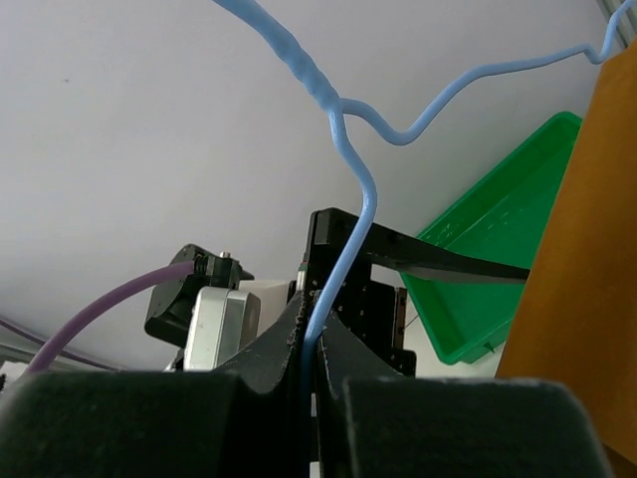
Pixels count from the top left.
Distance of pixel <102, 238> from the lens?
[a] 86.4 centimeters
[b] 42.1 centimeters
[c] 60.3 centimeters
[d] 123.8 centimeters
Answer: c
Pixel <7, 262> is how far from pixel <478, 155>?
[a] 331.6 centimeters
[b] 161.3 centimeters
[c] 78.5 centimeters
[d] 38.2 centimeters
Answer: c
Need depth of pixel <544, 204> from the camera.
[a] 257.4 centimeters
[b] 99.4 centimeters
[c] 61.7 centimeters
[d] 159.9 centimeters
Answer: c
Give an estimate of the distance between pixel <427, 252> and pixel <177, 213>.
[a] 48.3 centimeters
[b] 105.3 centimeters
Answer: a
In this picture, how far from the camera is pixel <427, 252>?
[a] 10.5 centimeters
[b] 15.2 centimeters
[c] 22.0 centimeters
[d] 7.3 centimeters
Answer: c
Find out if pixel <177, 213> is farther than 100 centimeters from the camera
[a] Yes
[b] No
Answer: b
